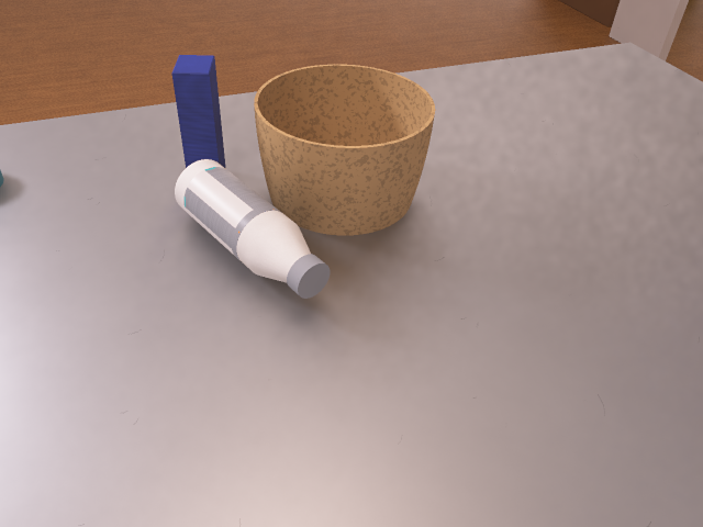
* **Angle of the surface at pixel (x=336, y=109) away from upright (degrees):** 6 deg
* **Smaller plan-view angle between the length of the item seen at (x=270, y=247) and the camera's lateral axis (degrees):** 49 deg
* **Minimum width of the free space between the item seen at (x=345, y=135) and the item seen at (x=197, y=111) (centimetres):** 3.4 cm
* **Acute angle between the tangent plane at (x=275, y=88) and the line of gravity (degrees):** 2 deg
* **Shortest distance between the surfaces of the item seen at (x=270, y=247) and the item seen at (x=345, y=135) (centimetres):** 1.9 cm
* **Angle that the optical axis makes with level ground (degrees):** 41 deg
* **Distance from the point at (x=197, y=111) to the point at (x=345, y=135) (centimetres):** 15.7 cm
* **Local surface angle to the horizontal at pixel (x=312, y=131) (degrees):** 82 deg
